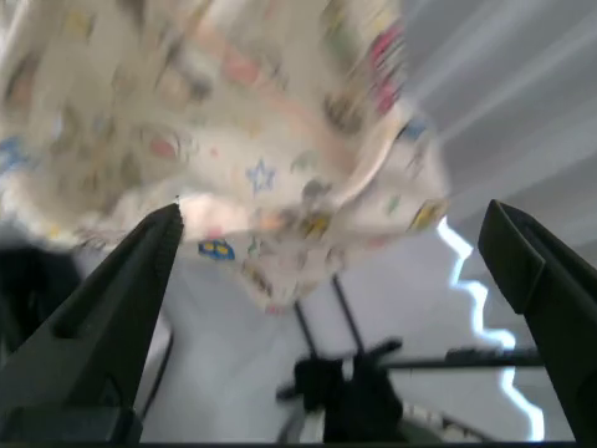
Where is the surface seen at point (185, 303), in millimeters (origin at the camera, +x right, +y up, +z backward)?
(-290, -202, -1034)

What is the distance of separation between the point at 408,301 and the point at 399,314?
0.055 metres

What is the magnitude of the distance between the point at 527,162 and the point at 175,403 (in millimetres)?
1151

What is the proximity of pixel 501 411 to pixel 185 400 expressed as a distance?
101.7cm

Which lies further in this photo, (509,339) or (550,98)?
(509,339)

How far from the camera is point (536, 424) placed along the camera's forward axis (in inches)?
52.12

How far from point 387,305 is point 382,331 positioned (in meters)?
0.084

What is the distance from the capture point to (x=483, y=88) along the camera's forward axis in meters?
1.206

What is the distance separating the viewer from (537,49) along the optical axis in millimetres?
1042

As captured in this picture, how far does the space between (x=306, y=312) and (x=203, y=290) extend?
0.979 feet

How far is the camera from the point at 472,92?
1228 mm

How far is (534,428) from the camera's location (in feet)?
4.343

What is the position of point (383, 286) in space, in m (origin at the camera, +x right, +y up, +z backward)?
(0.269, -0.197, -1.268)

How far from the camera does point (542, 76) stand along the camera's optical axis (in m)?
1.041

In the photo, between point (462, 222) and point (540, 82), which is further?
point (462, 222)

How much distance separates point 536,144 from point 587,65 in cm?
23.1

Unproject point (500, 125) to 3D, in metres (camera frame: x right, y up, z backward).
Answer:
(0.601, 0.295, -1.182)

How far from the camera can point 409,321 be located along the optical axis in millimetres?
1264

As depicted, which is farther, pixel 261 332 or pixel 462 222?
pixel 462 222

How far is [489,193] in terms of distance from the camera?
4.167 ft

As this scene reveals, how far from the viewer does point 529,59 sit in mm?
1067
